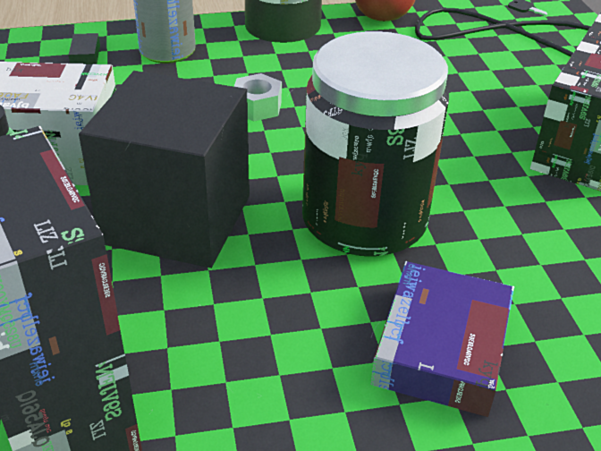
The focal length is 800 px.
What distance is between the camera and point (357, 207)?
51.0 cm

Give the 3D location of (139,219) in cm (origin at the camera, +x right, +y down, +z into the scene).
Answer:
(-10.5, -0.4, 51.9)

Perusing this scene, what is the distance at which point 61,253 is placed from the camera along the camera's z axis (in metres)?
0.318

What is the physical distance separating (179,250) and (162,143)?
82 millimetres

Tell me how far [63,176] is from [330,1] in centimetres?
199.5

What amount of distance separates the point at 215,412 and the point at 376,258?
16.2 cm

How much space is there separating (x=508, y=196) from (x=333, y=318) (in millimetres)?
183

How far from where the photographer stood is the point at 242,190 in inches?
22.36

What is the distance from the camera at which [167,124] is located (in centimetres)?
49.4

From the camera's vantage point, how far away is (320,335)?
48.9 cm

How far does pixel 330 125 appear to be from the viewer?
18.98 inches

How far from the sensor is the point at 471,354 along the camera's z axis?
448 millimetres

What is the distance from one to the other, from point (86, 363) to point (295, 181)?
0.278 meters

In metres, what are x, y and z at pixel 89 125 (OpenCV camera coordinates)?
(-0.131, -0.062, 0.492)

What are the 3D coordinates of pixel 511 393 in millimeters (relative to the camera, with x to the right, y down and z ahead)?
(120, 95, 460)

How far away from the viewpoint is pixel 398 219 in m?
0.519

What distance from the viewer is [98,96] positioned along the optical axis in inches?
22.32

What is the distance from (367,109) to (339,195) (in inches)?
2.60
